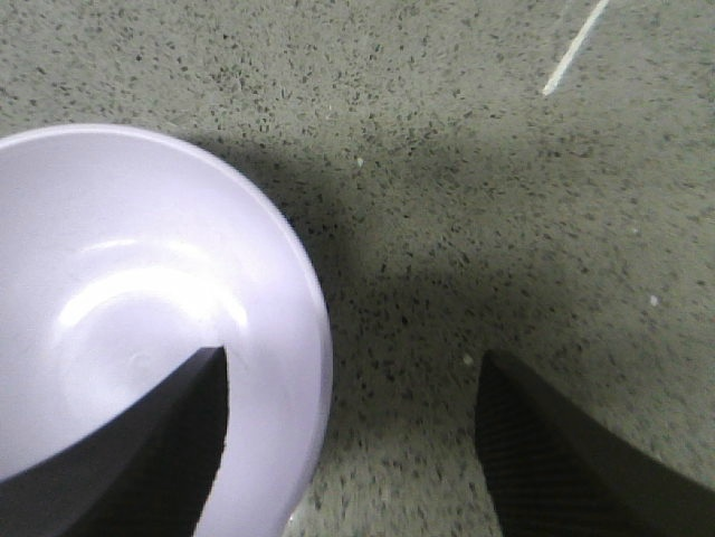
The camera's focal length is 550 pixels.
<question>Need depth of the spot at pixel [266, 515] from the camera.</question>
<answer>Around 15 cm</answer>
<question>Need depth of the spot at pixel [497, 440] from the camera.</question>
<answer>Around 11 cm</answer>
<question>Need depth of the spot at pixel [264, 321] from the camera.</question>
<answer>Around 19 cm</answer>
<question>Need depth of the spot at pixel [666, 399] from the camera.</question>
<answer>Around 21 cm</answer>
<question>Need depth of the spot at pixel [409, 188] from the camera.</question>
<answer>Around 22 cm</answer>
